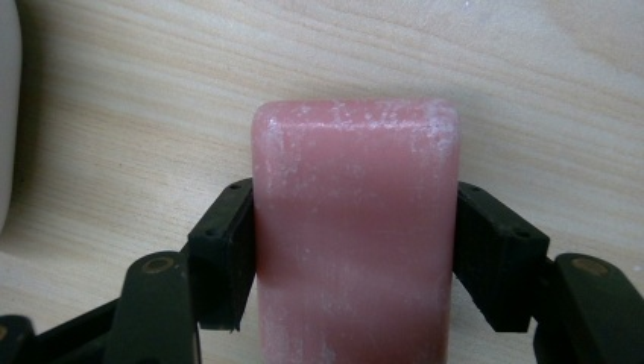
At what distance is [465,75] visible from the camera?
100mm

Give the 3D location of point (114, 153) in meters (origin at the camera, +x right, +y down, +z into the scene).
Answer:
(-0.075, -0.010, 0.119)

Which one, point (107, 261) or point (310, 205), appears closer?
point (310, 205)

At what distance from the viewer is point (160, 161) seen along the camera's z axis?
117mm

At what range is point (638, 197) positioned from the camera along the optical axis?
0.098m

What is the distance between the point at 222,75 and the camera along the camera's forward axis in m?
0.110

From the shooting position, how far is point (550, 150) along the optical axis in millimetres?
100

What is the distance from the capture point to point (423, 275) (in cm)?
7.8

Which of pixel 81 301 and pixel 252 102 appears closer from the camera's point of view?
pixel 252 102

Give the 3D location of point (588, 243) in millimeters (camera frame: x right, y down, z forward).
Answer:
(83, 19, 102)

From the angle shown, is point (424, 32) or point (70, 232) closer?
point (424, 32)

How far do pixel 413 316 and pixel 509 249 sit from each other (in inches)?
1.08

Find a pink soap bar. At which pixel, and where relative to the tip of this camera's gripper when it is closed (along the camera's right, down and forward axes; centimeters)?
[354, 228], offset (-0.1, 0.4, -3.5)

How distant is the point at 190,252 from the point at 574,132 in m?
0.112

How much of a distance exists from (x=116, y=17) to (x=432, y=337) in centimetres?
13.9

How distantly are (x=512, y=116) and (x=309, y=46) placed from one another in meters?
0.066

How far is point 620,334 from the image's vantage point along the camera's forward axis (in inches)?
1.95

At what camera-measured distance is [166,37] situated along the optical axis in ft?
0.363
